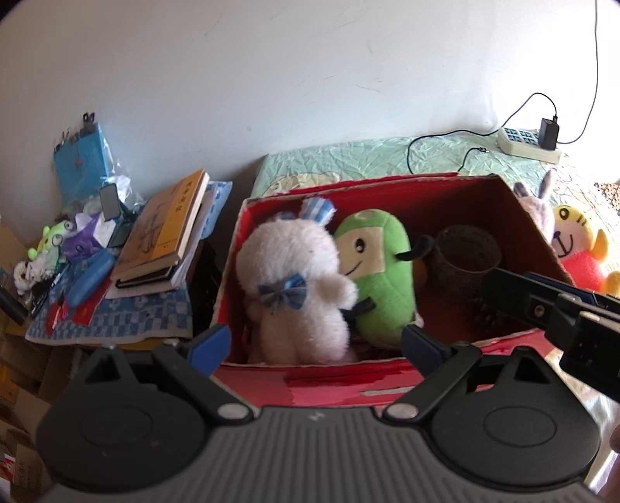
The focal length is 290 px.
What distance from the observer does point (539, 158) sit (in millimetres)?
482

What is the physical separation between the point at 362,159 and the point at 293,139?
17.7 centimetres

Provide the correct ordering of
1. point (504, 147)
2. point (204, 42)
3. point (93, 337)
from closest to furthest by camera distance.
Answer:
point (93, 337) < point (204, 42) < point (504, 147)

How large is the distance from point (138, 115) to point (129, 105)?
0.039 metres

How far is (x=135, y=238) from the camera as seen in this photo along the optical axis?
1.621 ft

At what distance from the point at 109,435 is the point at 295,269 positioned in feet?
0.550

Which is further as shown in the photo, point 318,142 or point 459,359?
point 318,142

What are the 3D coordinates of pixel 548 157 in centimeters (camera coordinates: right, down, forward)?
(51.6, -22.6, 46.7)

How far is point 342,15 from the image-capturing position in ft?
1.373

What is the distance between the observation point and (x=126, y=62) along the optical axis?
0.439m

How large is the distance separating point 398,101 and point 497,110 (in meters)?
0.264

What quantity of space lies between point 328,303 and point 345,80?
525 millimetres

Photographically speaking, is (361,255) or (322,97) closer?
(361,255)

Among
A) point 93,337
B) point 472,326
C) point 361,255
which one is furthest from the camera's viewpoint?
point 93,337

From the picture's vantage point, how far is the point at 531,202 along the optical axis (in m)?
0.257

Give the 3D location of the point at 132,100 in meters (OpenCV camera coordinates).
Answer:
(-0.456, -0.382, 0.516)

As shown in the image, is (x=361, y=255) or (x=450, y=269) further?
(x=450, y=269)

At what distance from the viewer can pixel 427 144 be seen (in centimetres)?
57.8

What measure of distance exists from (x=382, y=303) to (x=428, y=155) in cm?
44.8

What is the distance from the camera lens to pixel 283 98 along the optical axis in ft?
1.834

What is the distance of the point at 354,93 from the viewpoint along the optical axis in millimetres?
550

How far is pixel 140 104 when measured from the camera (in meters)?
0.526

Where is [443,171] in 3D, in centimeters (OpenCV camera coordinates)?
(23.8, -16.6, 50.4)
